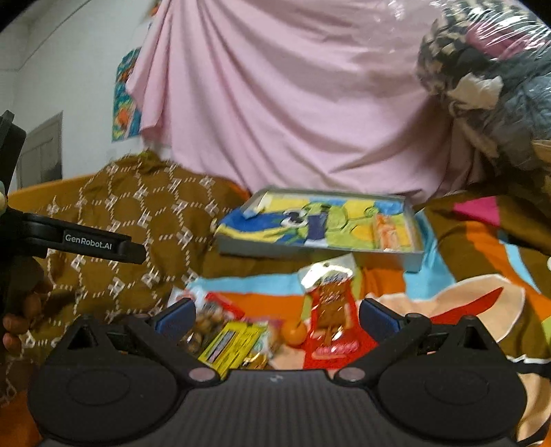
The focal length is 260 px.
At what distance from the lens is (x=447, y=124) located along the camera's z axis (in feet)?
1.677

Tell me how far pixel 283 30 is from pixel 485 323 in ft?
2.551

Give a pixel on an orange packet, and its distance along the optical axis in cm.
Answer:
(387, 230), 40.7 cm

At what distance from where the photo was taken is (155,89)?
2.029ft

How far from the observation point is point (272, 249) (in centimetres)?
41.2

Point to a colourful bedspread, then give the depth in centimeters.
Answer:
(465, 303), 25.0 centimeters

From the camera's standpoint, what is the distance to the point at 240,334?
0.280 metres

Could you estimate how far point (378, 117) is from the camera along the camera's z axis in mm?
539

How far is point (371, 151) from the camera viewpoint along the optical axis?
0.545m

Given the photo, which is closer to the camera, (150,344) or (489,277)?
(150,344)

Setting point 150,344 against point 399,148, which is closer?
point 150,344

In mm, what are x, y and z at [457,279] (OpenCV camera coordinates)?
(243, 55, 282)

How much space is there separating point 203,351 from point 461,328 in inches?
10.62

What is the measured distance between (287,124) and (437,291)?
50.3 centimetres

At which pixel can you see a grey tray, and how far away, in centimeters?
(320, 254), 38.4 centimeters

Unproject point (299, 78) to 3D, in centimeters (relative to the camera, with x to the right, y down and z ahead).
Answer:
(5.5, -40.7, 55.7)

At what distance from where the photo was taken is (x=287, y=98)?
57.4cm

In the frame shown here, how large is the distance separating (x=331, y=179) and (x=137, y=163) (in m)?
0.469

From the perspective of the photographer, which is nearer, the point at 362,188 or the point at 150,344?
the point at 150,344

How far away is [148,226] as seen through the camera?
446 millimetres
